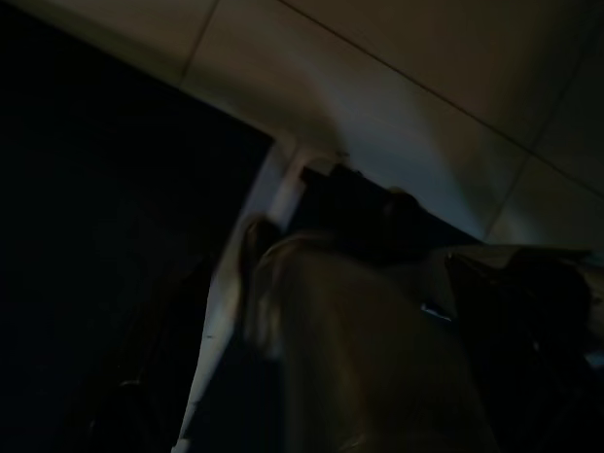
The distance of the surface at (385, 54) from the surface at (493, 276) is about 552 mm.
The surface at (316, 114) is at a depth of 551 mm.
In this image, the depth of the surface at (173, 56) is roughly 508 mm.
